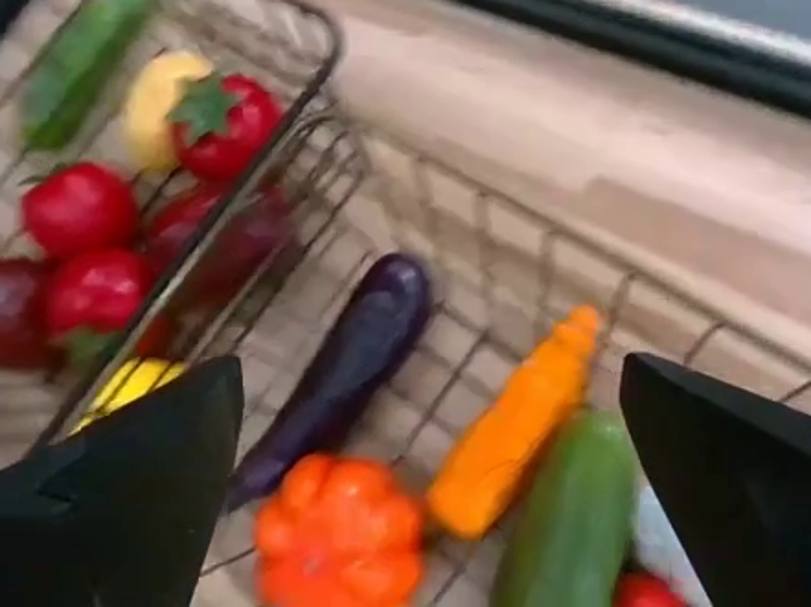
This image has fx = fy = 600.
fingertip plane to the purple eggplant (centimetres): 17.6
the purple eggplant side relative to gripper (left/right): left
